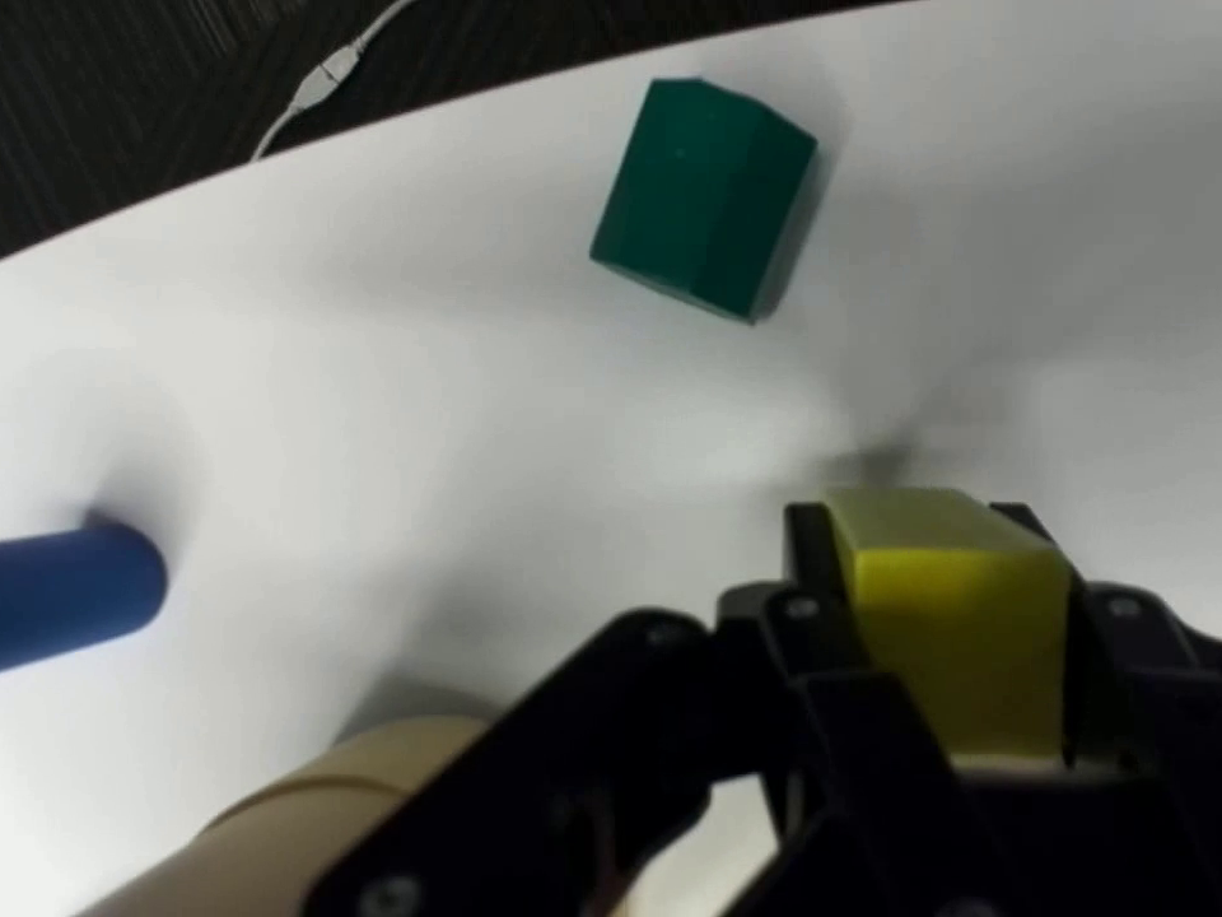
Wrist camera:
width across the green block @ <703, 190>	0.037m
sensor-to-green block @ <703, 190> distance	0.190m
